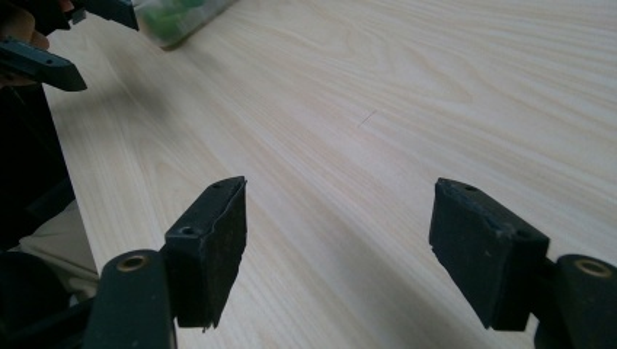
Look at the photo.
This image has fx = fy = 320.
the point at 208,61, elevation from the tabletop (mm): 0
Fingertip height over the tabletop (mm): 57
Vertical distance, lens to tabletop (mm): 153
